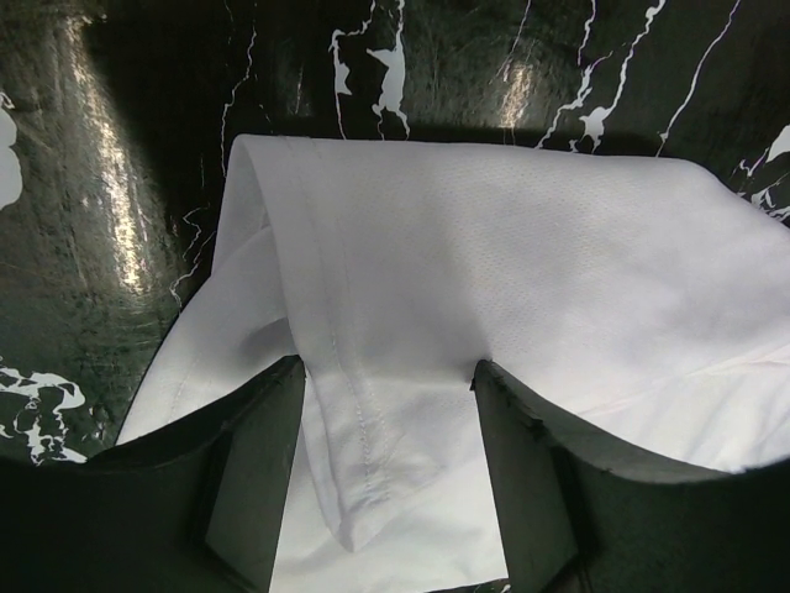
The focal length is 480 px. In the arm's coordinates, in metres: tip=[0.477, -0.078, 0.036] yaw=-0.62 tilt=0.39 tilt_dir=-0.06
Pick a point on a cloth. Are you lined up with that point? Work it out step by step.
Cloth: at (619, 281)
Spot straight below the gripper: (390, 362)
Offset right in the picture: about 0.076 m
Offset up in the picture: about 0.017 m
Picture right, in the arm's axes = (cos(yaw), sin(yaw)) = (cos(-0.62), sin(-0.62)) = (0.814, -0.581)
Picture up, in the arm's axes = (-sin(yaw), cos(yaw)) = (0.581, 0.814)
Move = offset right * picture right + offset up * picture up = 0.076 * (0.814, -0.581) + 0.017 * (0.581, 0.814) = (0.072, -0.030) m
Goal = tip + move = (0.477, -0.078) + (0.072, -0.030) = (0.549, -0.108) m
Length of the move = sqrt(0.072^2 + (-0.030)^2) = 0.078 m
Lined up (within 0.02 m)? 0.078 >= 0.02, so no
